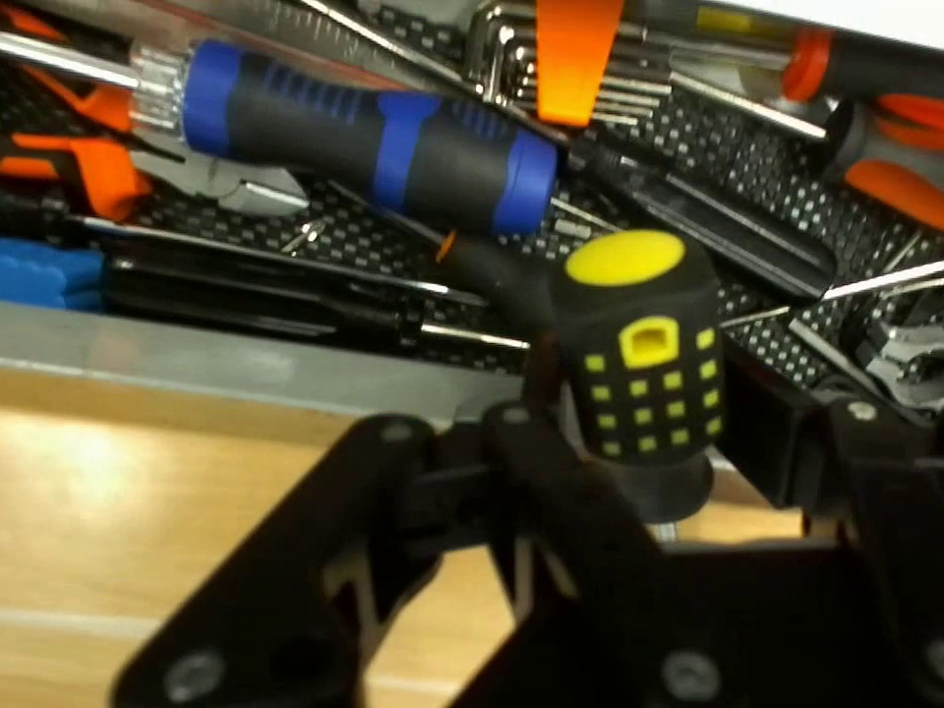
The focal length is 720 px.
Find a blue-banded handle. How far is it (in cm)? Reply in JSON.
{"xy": [420, 148], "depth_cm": 22.0}
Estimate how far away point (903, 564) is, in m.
0.079
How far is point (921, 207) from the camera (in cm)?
24.6
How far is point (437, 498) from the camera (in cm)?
10.6
